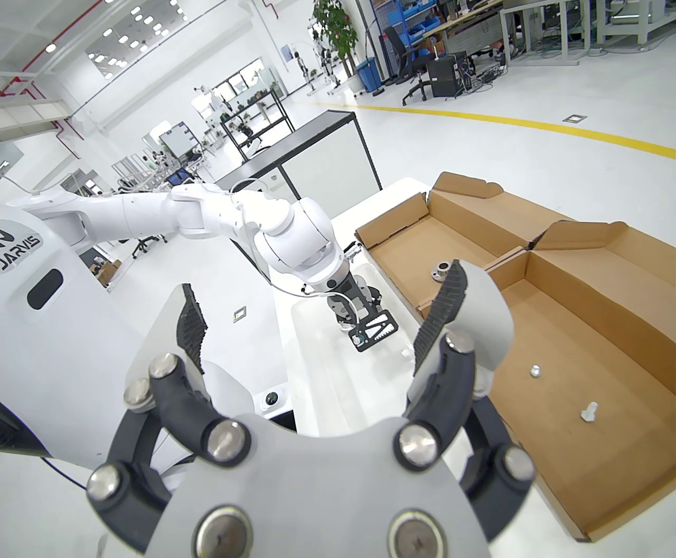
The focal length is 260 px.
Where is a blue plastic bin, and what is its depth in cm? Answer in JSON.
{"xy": [367, 70], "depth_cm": 430.1}
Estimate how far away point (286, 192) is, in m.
1.069
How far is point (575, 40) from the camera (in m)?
2.434
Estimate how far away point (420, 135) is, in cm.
267.8
